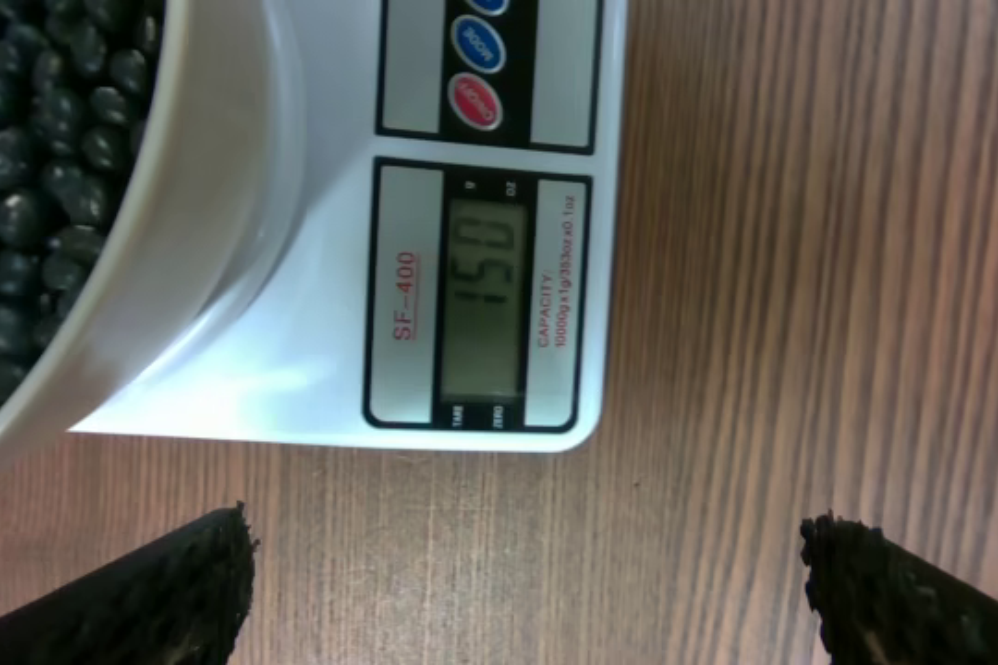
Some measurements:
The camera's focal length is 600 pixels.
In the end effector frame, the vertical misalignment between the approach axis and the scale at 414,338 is 0.004 m up.
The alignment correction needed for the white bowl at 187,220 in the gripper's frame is 0.048 m left and 0.050 m up.
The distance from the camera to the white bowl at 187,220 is 0.082 m.
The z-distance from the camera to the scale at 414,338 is 0.153 m.
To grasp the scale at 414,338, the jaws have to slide left.
